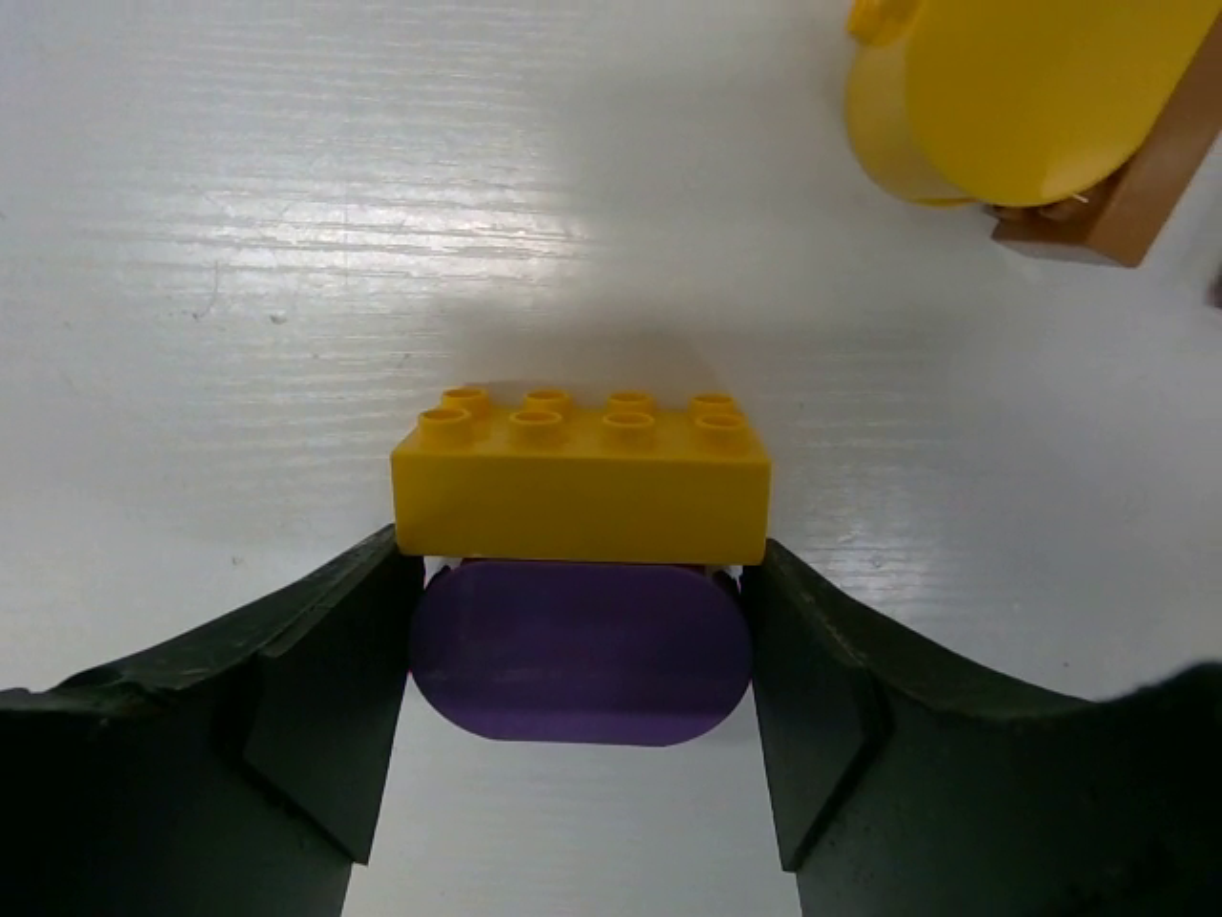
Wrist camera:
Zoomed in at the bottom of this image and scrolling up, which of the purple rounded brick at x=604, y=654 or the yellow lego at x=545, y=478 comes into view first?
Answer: the purple rounded brick
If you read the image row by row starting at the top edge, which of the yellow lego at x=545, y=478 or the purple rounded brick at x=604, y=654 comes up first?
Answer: the yellow lego
